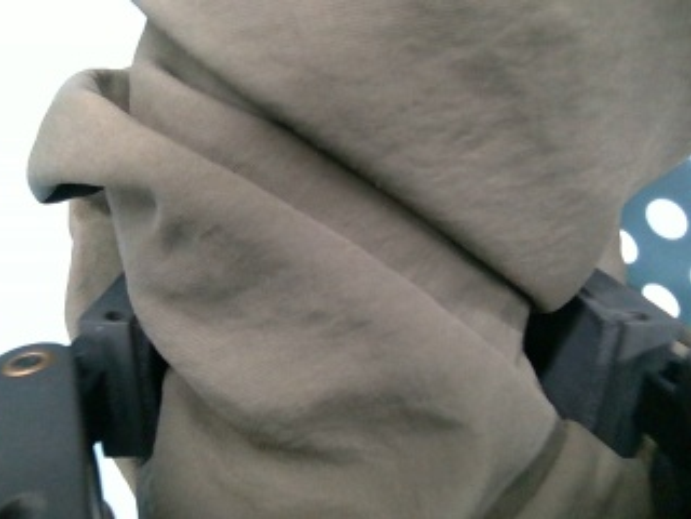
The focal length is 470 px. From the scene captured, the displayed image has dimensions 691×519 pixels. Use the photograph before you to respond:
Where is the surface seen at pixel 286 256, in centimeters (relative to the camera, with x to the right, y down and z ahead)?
(-0.8, 0.0, 6.1)

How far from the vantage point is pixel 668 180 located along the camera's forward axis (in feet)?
0.32

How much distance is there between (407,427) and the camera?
0.07 meters

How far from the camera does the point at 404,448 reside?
66mm

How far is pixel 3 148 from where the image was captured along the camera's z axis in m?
0.19

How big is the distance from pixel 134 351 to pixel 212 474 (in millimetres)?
22

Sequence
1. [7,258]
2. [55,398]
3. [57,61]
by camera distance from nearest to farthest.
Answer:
[55,398], [7,258], [57,61]

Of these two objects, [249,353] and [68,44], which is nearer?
[249,353]

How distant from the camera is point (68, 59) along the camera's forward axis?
0.20m

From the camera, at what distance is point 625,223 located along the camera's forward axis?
0.10 m

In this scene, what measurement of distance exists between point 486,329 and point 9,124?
219mm

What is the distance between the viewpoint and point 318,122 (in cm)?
6.0

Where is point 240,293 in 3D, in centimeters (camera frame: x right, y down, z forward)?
(-1.4, 0.5, 6.3)

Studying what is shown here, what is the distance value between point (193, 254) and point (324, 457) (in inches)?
1.31

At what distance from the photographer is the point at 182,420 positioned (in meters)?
0.07

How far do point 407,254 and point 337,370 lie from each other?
0.062ft

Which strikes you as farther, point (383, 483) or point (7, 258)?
point (7, 258)

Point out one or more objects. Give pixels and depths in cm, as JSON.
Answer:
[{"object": "cloth", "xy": [329, 325], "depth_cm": 6.3}]
